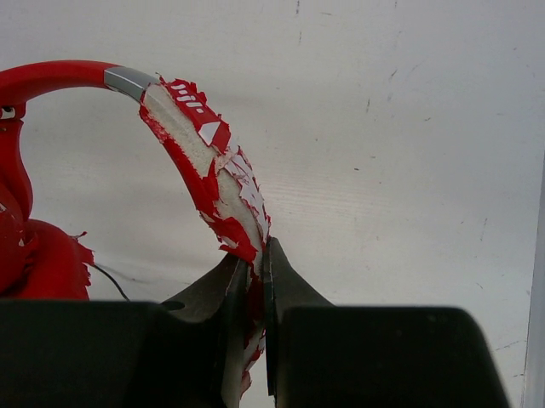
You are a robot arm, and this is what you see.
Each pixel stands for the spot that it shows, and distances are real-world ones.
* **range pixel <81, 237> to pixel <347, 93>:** 12.6 in
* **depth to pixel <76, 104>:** 14.2 in
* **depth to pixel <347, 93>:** 13.9 in
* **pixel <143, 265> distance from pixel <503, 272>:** 14.6 in
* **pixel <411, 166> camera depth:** 13.6 in
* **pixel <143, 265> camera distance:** 13.7 in
